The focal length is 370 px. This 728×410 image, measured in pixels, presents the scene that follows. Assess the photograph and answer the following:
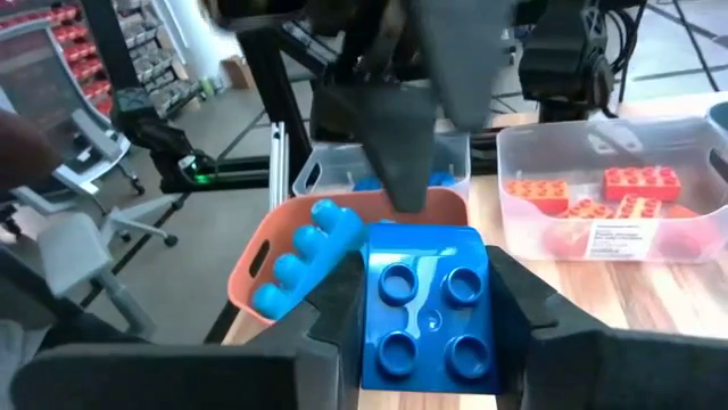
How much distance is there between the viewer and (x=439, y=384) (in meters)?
0.08

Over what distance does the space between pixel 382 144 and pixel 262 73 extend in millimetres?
374

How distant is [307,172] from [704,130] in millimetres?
413

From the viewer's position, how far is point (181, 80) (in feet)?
11.42

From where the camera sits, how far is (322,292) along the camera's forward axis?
7.9 centimetres

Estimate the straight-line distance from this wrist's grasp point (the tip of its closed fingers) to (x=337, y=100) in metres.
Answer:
0.10

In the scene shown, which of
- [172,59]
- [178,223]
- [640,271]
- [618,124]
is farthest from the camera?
[172,59]

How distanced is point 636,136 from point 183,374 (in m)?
0.48

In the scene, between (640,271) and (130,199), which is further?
(130,199)

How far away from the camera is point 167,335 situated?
4.489 feet

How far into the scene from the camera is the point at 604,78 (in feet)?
1.30

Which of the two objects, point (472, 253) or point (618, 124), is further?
point (618, 124)

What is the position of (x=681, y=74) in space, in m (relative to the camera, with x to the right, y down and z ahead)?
(2.014, -0.859, 2.372)

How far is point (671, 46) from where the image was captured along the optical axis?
2727 mm

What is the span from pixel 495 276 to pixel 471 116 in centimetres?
4.3

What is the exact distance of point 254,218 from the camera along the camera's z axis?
1.94m

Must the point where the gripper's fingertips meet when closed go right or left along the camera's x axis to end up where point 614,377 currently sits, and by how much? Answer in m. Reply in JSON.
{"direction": "right", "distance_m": 0.017}

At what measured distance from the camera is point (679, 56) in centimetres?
256.4

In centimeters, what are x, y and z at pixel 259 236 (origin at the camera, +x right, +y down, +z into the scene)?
(-11.1, 2.9, 36.8)

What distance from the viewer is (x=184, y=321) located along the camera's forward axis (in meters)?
1.42

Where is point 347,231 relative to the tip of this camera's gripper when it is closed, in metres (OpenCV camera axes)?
(-0.033, 0.005, 0.251)

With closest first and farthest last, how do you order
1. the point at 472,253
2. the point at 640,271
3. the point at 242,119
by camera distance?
the point at 472,253, the point at 640,271, the point at 242,119

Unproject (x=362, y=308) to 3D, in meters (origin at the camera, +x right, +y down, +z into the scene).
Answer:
(-0.002, 0.025, 0.090)

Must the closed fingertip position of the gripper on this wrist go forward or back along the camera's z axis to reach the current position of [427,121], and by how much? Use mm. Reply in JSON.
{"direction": "forward", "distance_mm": 62}

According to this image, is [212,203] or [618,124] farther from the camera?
[212,203]

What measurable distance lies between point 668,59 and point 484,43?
335.2 cm

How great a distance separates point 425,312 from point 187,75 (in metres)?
4.08
